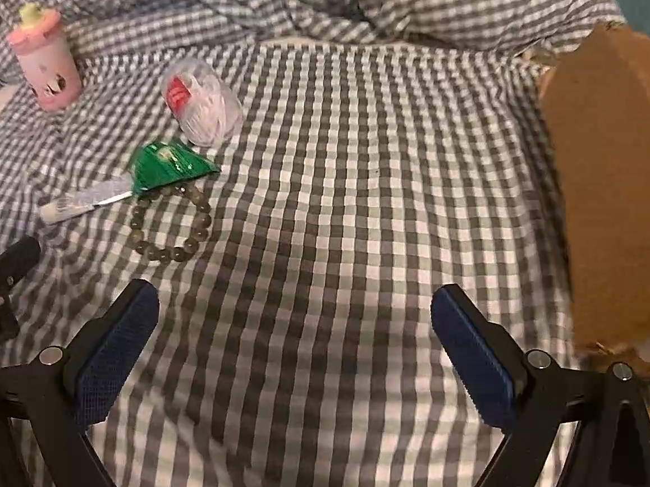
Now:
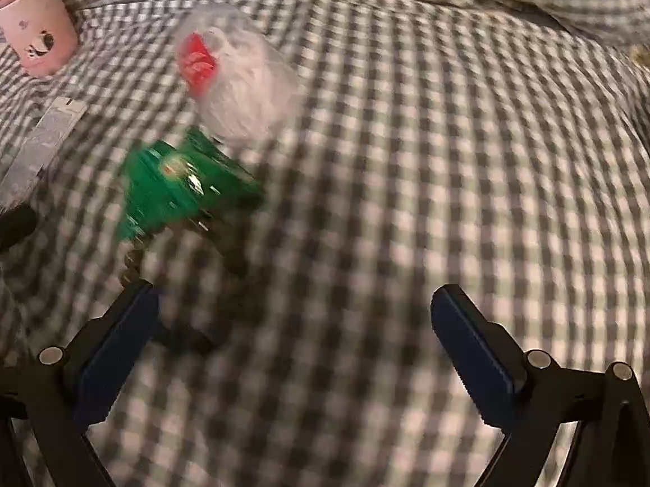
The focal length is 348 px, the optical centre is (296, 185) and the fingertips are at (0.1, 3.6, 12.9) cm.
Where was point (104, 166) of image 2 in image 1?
[116, 164]
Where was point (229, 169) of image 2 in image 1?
[199, 158]
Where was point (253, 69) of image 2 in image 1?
[213, 98]
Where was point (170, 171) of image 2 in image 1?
[163, 156]
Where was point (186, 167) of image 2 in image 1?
[172, 155]
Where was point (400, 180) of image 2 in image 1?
[306, 158]
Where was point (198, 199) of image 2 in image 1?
[181, 173]
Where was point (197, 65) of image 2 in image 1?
[178, 96]
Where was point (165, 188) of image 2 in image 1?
[159, 165]
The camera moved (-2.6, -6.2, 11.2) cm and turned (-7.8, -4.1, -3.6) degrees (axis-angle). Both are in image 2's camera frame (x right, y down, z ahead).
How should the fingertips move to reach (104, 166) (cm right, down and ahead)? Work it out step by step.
Same point in image 1: (116, 164)
Lens distortion: significant, but it mostly cancels in the depth
Without the rotation = (116, 164) rotated by (7.8, 4.1, 3.6) degrees = (146, 107)
Shift in y = 107 - 166 = -59 px
Pixels from centre = 107 - 185 = -78 px
Depth = (focal length * move down - pixels from centre * move ahead) / shift = (348 * (-6.2) - (-78) * 11.2) / (-59) = (-2157.6 - (-873.6)) / (-59) = -1284 / (-59) = 21.8 cm
Right of the camera: about -13.5 cm
Down from the camera: about -1.4 cm
Offset = (right, down, depth) - fingertips = (-13.5, -1.4, 21.8) - (0.1, 3.6, 12.9) = (-13.6, -5.0, 8.9) cm
Between the fingers? no
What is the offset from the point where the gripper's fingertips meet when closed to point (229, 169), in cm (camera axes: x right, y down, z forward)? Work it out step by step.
Same point in image 1: (199, 158)
Lens distortion: small
Without the rotation = (199, 158) rotated by (7.8, 4.1, 3.6) degrees = (227, 105)
Shift in y = 105 - 169 = -64 px
Pixels from centre = 105 - 185 = -80 px
Depth = (focal length * move down - pixels from centre * move ahead) / shift = (348 * (-6.2) - (-80) * 11.2) / (-64) = (-2157.6 - (-896)) / (-64) = -1261.6 / (-64) = 19.7 cm
Right of the camera = (x - centre x) * depth / focal length = (229 - 296) * 19.7 / 348 = -3.8 cm
Down from the camera = (y - centre y) * depth / focal length = (169 - 185) * 19.7 / 348 = -0.9 cm
Offset = (right, down, depth) - fingertips = (-3.8, -0.9, 19.7) - (0.1, 3.6, 12.9) = (-3.9, -4.5, 6.8) cm
Between the fingers? no
